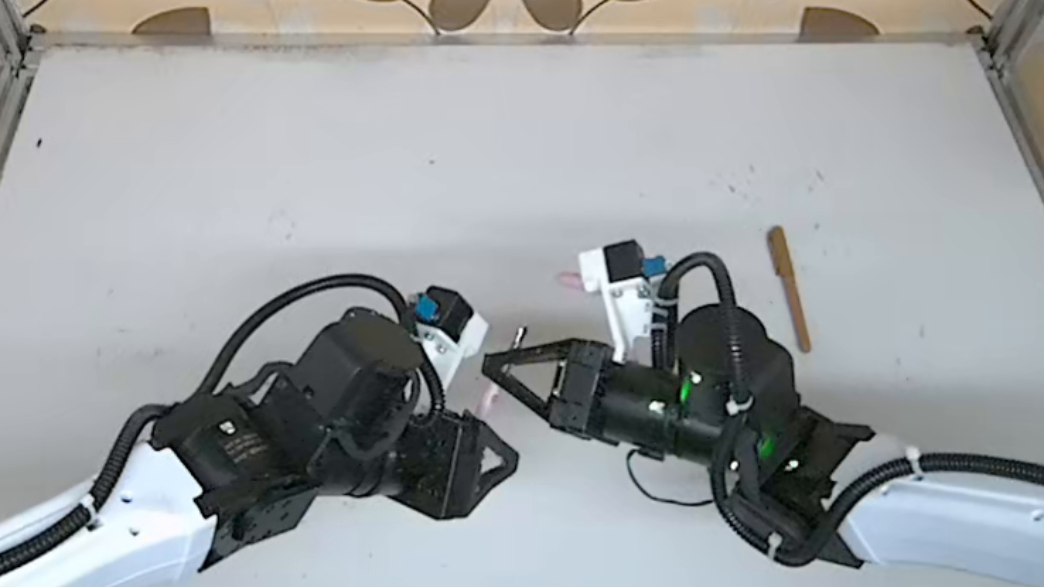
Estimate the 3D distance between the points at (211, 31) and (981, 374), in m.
0.90
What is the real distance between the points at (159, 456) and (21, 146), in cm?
68.0
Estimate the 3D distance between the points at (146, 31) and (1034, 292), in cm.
100.8
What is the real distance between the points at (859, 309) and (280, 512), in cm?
63.9
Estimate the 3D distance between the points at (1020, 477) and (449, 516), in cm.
33.5
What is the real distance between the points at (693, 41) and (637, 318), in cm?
56.0
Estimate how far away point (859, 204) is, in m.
1.08
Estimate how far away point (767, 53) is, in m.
1.22
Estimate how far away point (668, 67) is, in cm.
121.8
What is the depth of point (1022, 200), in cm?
109.0
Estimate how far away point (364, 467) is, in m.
0.66
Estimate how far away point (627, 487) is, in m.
0.73
